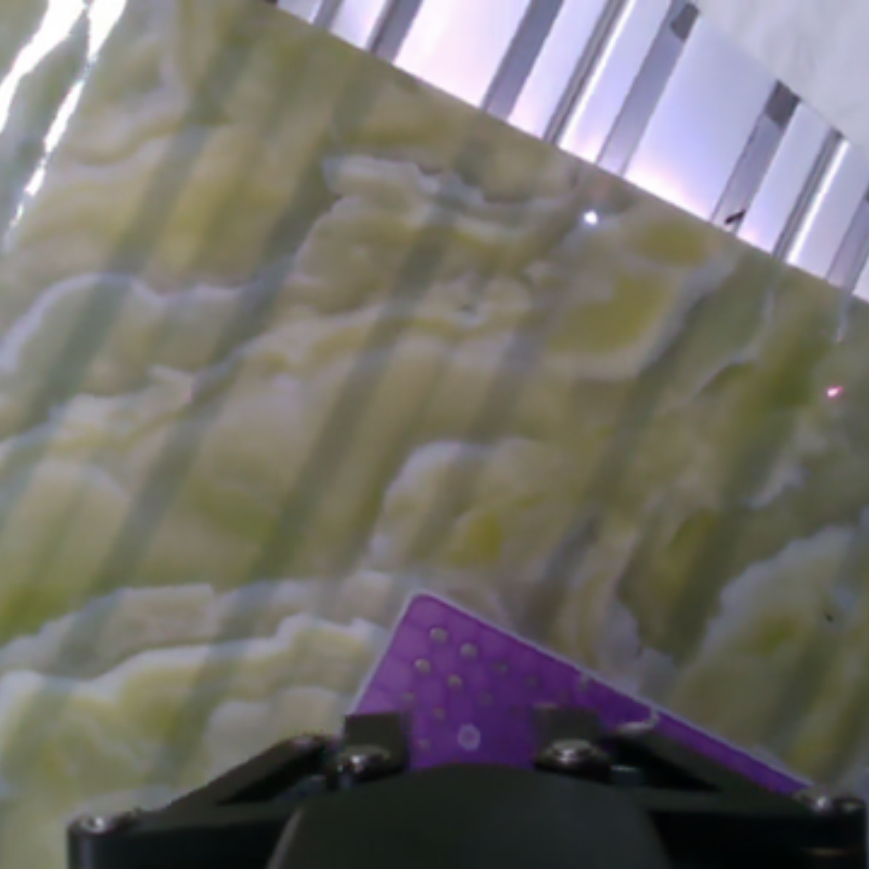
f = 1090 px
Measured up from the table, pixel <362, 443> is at 0 cm.
